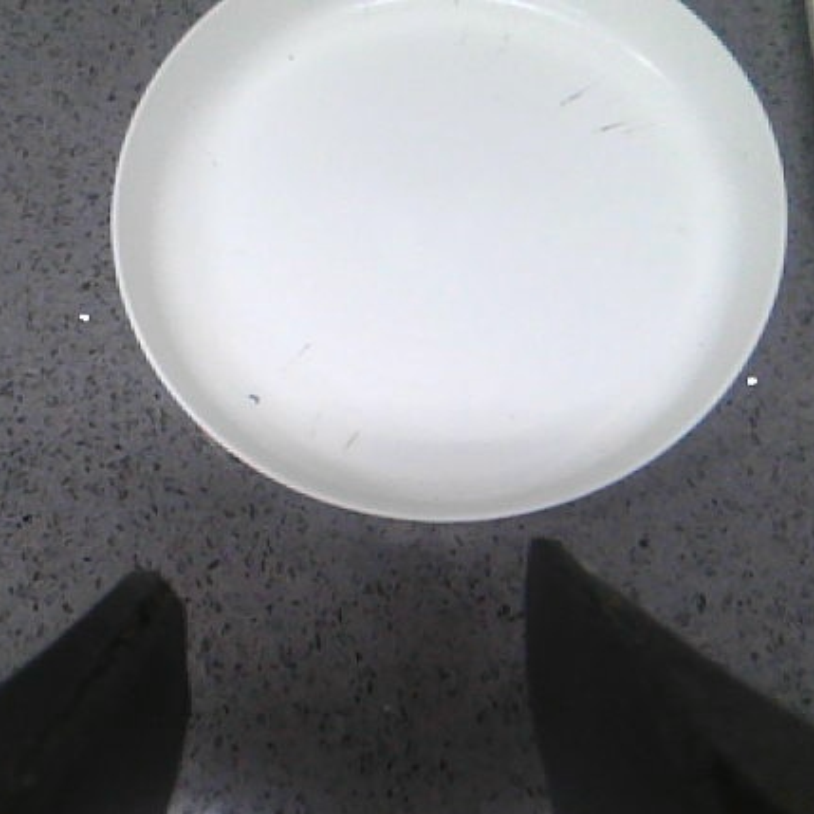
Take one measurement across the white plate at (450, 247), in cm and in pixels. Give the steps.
Actual size: about 17.8 cm
Opposite edges: (116, 259), (780, 259)
Size in pixels = 780 - 116 = 664 px
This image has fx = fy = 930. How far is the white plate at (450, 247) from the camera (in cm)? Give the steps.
Distance = focal length * actual size / size in pixels = 930 * 17.8 / 664 = 24.9 cm
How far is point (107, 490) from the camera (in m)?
0.258
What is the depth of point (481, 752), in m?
0.229
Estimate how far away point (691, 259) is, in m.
0.261
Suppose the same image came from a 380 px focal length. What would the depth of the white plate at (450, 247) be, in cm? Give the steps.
Distance = focal length * actual size / size in pixels = 380 * 17.8 / 664 = 10.2 cm
